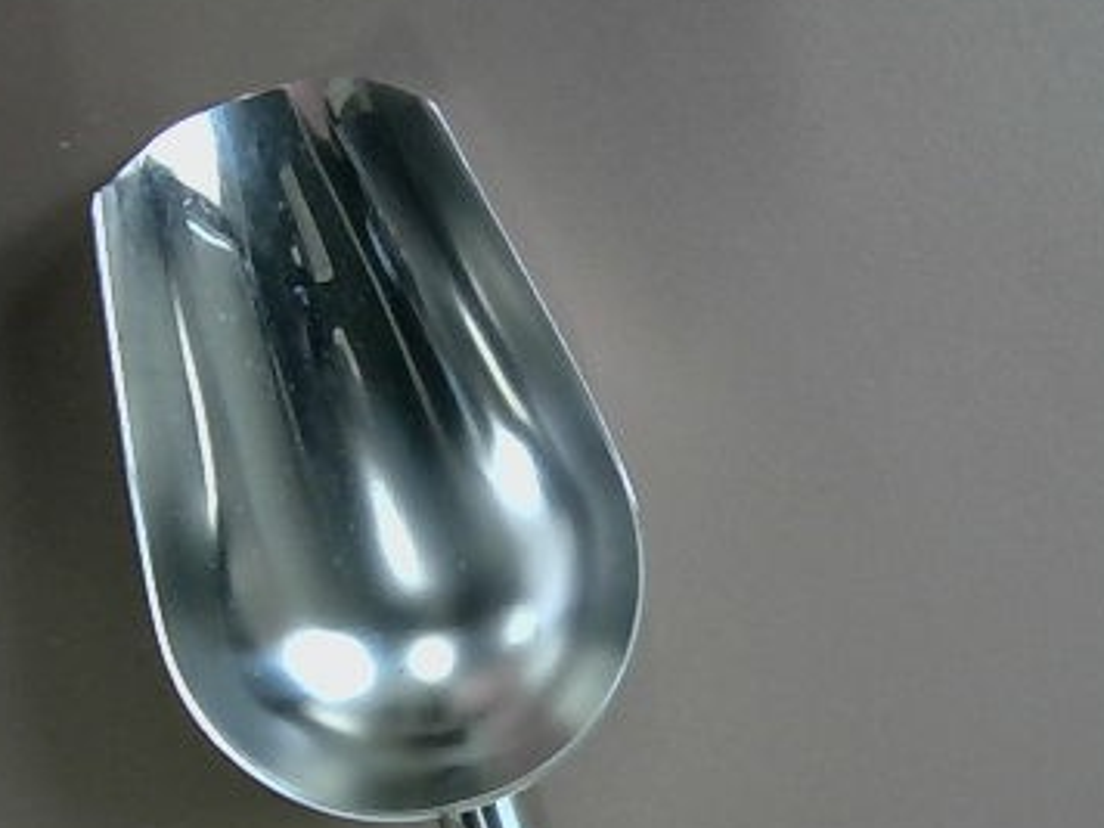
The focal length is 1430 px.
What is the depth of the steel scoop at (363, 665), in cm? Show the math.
Physical span ~ 9.1 cm
Endpoints: (186, 704), (641, 605)
Span in pixels = sqrt((641 - 186)**2 + (704 - 605)**2) = 466 px
Depth = focal length * physical span / span in pixels = 1430 * 9.1 / 466 = 27.9 cm
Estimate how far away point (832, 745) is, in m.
0.342
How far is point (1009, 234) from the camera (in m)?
0.311
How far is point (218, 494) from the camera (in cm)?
28.6
